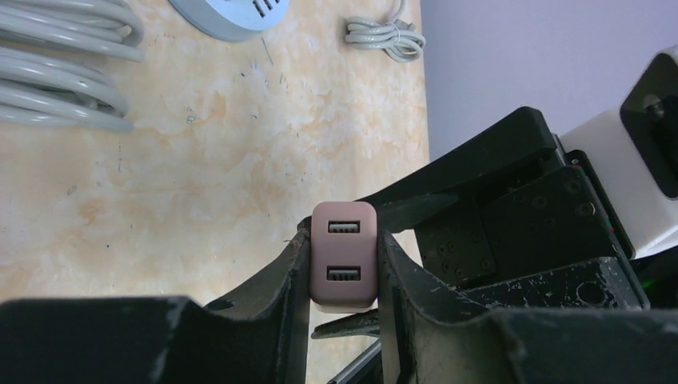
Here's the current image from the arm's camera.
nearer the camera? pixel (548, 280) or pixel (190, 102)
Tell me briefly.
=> Checking pixel (548, 280) against pixel (190, 102), the one with less depth is pixel (548, 280).
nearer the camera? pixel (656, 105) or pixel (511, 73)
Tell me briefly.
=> Checking pixel (656, 105) against pixel (511, 73), the one with less depth is pixel (656, 105).
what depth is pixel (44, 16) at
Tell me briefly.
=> From the viewpoint of this photo, pixel (44, 16) is 5.9 inches away.
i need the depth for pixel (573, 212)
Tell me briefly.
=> The estimated depth of pixel (573, 212) from the camera is 5.4 inches.
